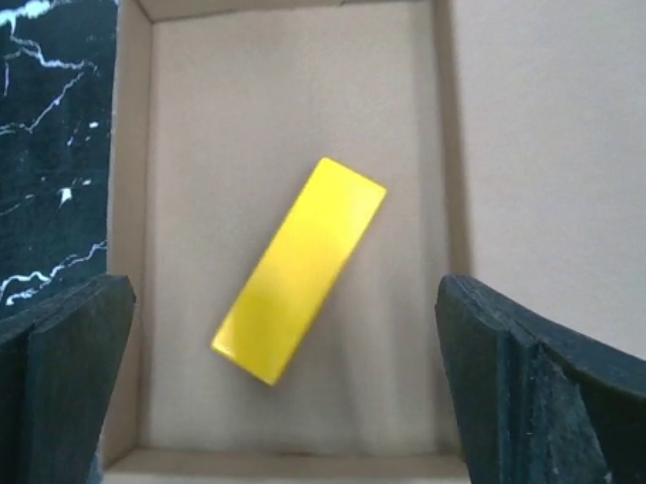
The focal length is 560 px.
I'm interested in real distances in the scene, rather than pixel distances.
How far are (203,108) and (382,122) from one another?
0.259ft

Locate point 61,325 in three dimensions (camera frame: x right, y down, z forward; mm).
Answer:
(-50, 16, 106)

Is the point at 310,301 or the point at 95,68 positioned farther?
the point at 95,68

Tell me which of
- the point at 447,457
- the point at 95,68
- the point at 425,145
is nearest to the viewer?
the point at 447,457

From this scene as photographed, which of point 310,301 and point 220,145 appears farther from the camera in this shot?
point 220,145

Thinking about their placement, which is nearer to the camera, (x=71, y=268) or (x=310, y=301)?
(x=310, y=301)

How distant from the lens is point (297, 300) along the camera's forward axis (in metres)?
0.214

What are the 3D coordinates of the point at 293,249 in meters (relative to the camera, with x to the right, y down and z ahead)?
(-0.012, 0.003, 0.217)

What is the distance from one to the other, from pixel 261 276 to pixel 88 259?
0.083 m

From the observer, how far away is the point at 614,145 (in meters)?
0.206

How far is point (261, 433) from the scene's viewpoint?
223 mm

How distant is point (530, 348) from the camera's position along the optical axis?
3.68 inches

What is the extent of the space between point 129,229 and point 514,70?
0.534 feet

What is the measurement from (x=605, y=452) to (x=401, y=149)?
0.579 ft

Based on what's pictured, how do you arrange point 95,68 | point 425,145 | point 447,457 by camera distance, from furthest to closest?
1. point 95,68
2. point 425,145
3. point 447,457

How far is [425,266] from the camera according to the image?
22.7 cm

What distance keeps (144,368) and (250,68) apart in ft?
0.448

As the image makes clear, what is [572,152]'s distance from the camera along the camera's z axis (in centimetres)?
20.5

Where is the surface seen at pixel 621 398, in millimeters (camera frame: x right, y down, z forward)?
(36, 19, 68)

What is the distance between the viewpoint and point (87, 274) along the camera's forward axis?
0.790ft

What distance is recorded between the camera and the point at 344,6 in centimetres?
24.7

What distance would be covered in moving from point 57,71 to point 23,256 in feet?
0.289

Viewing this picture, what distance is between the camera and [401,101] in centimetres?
23.8
